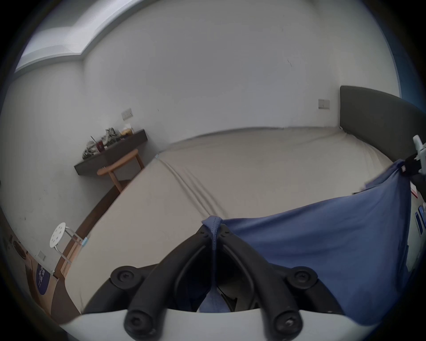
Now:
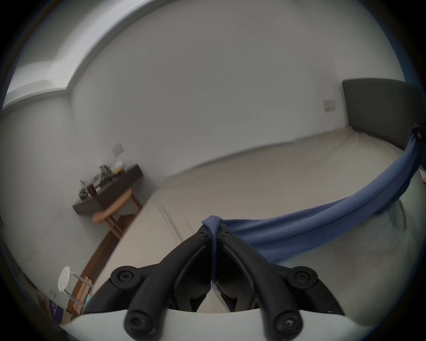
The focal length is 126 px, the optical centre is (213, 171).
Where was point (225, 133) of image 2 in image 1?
[227, 111]
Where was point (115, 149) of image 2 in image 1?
[125, 113]
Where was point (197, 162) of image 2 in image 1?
[199, 132]
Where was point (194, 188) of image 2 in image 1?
[196, 150]
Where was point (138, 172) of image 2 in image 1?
[143, 137]
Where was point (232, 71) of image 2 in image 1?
[242, 60]
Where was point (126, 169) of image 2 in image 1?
[133, 132]
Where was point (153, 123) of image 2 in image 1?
[166, 94]
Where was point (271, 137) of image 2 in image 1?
[267, 121]
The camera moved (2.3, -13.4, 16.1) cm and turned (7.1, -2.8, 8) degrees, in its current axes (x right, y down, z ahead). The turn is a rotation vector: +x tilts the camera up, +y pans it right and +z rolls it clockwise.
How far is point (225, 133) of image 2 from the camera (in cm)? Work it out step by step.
Same point in image 1: (227, 111)
Lens distortion: small
Corrected for the turn = (227, 111) rotated by (-7.1, 2.8, -8) degrees = (225, 127)
Parallax in y = 127 − 133 = -6 px, too small to triangulate
Depth ≈ 99.6 cm
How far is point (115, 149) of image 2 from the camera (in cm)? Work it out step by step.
Same point in image 1: (125, 113)
Lens distortion: too large to triangulate
Depth ≈ 113.3 cm
